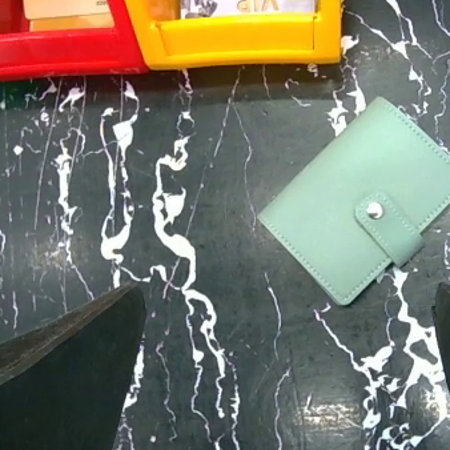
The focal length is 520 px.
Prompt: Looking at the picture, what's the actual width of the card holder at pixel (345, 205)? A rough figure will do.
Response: 10 cm.

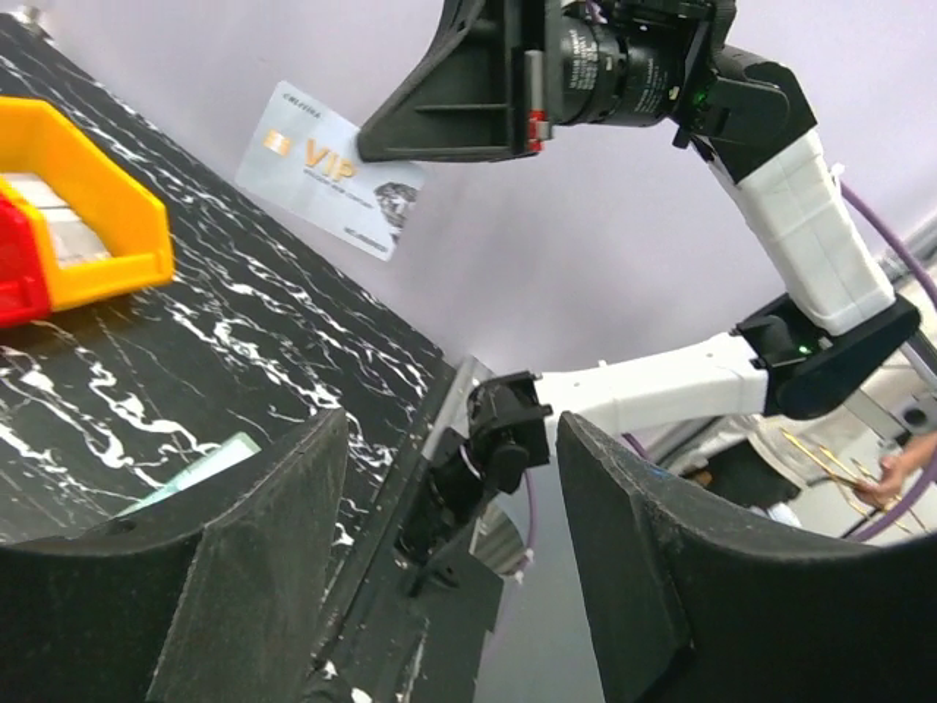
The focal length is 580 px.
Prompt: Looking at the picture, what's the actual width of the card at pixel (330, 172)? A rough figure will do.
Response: 5 cm.

